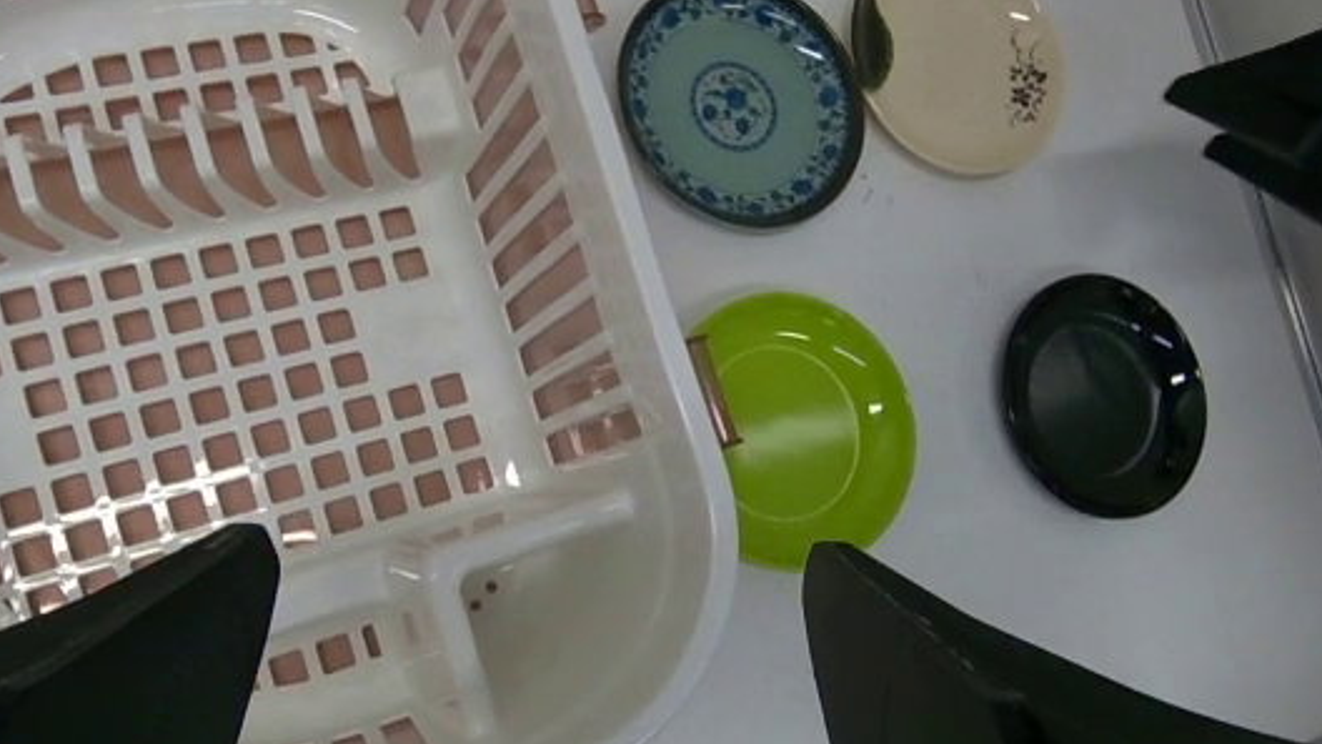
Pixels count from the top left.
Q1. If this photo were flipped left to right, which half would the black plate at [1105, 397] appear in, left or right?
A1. left

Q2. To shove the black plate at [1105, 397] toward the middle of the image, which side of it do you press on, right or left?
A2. right

